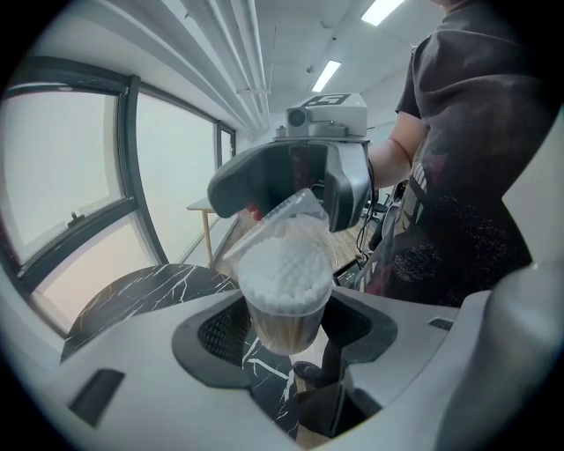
distance from the spot at pixel x=240, y=134 to the spot at pixel x=226, y=236 (m): 2.4
the spot at pixel x=337, y=129 depth (m): 0.1
3D dist the spot at pixel x=241, y=107 to the spot at pixel x=337, y=129 (m): 2.6
the spot at pixel x=181, y=128 depth estimate (m): 1.1
camera depth of the spot at pixel x=241, y=107 (m): 1.8
depth separation the spot at pixel x=358, y=133 to the spot at pixel x=226, y=236 (m): 1.9
the spot at pixel x=280, y=116 range from camera (m): 3.2
range to the spot at pixel x=240, y=134 (m): 2.7
